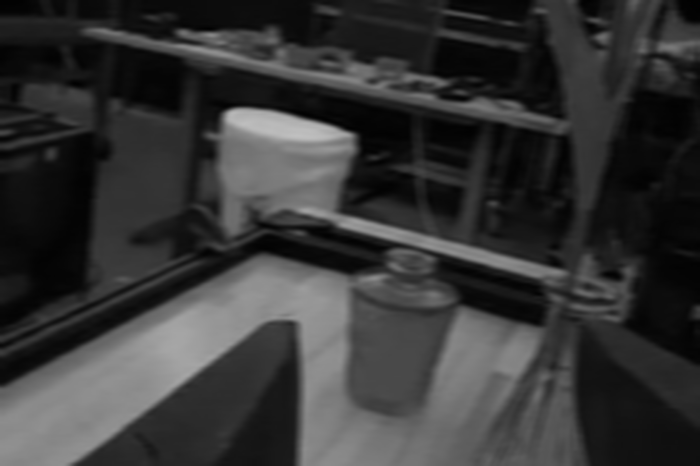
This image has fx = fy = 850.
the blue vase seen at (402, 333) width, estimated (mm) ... 62
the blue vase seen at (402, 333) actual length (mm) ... 107
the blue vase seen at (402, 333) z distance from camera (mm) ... 522
